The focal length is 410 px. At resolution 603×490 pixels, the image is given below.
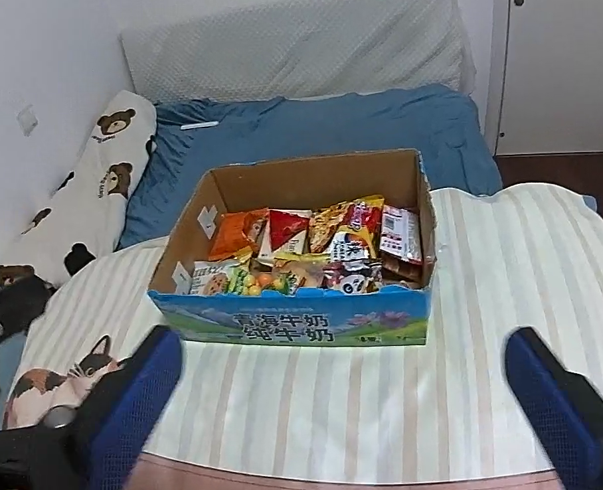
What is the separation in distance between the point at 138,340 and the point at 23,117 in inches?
43.67

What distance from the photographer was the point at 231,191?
0.73m

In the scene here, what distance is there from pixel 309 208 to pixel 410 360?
33.8 centimetres

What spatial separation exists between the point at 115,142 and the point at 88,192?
0.30m

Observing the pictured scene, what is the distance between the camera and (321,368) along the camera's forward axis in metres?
0.53

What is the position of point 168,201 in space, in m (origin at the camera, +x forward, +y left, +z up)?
(1.442, 0.493, 0.153)

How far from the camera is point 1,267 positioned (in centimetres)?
105.1

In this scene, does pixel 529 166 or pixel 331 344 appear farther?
pixel 529 166

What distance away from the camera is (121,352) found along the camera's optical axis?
1.933 ft

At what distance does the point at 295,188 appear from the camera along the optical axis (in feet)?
2.31

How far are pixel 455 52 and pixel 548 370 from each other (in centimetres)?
197.0

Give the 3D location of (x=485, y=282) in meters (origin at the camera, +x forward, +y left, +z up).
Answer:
(0.534, -0.258, -0.056)

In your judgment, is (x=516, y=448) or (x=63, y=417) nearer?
(x=63, y=417)

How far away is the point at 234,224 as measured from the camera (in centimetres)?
69.5

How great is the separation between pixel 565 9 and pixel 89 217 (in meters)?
2.26

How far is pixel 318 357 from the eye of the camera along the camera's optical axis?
542mm

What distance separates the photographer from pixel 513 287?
516mm

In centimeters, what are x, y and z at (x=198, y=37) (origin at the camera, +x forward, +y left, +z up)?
(170.4, 51.2, 96.2)

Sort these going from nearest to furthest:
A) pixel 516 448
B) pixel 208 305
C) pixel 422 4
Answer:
pixel 516 448, pixel 208 305, pixel 422 4

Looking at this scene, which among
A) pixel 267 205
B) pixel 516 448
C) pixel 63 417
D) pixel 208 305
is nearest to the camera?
pixel 63 417

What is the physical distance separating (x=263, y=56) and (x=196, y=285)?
149.3 centimetres

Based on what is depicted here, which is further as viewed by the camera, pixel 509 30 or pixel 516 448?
pixel 509 30

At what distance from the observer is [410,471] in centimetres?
40.5
